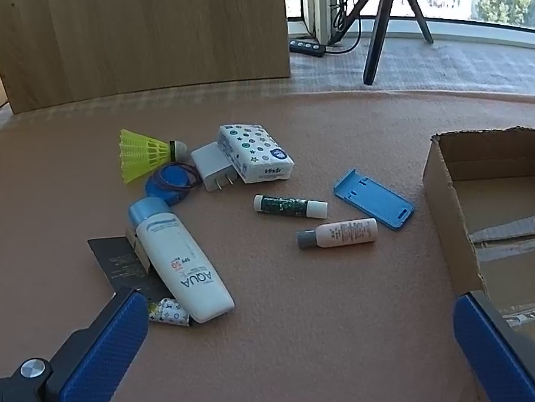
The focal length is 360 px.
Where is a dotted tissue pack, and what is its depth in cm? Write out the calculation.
Position in the image: (256, 153)
Endpoints: (223, 125), (278, 180)
Size in the image = √((278 − 223)² + (180 − 125)²) = 78 px
Actual size ≈ 8.5 cm
Depth = focal length × actual size / size in the image = 360 × 8.5 / 78 = 39.2 cm
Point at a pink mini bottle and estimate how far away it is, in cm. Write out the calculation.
Position in the image: (337, 233)
Endpoints: (297, 240), (378, 229)
Size in the image = √((378 − 297)² + (240 − 229)²) = 82 px
Actual size ≈ 7.2 cm
Depth = focal length × actual size / size in the image = 360 × 7.2 / 82 = 31.6 cm
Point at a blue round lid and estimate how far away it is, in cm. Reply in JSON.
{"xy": [174, 177], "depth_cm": 37.9}
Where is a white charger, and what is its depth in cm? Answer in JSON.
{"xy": [212, 164], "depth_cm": 37.6}
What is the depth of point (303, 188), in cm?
37.7
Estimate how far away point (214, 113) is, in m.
0.476
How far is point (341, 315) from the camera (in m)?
0.283
